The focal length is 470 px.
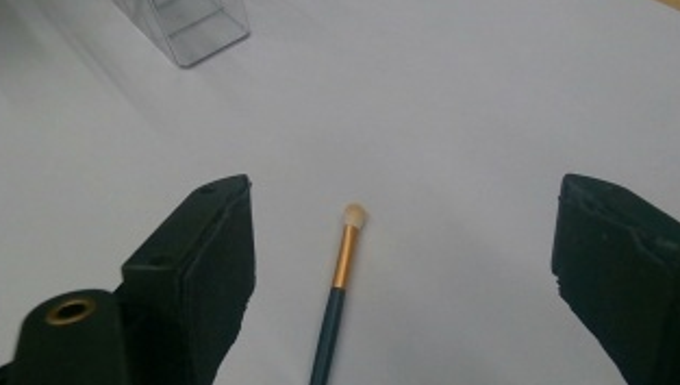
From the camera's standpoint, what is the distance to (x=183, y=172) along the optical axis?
28.0 cm

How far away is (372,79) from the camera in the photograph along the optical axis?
1.026ft

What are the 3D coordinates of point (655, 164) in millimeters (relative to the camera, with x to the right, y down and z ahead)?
(179, -16, 258)

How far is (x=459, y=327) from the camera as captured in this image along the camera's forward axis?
21.6 cm

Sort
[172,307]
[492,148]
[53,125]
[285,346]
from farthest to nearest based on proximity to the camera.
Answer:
[53,125] > [492,148] > [285,346] > [172,307]

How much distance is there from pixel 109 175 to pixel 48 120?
0.233ft

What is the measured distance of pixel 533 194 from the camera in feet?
0.832

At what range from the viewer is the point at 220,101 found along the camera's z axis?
12.27 inches

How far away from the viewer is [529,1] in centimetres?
35.1

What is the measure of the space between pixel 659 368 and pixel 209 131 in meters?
0.271

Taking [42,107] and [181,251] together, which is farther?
[42,107]

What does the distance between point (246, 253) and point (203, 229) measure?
1.7 centimetres

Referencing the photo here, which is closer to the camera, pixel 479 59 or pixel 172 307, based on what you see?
pixel 172 307

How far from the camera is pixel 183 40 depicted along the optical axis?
320 millimetres

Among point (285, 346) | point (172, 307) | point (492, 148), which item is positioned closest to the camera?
point (172, 307)

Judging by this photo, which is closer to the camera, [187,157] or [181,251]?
[181,251]

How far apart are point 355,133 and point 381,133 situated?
0.052 feet

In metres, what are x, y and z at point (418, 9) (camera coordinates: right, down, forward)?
(0.060, -0.140, 0.354)

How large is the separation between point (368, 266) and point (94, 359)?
18.6cm

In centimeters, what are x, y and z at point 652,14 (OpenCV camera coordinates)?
(23.2, -13.2, 33.2)

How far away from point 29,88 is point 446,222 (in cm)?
29.7

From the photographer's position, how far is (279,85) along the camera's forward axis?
315mm

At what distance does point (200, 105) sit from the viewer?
311 millimetres
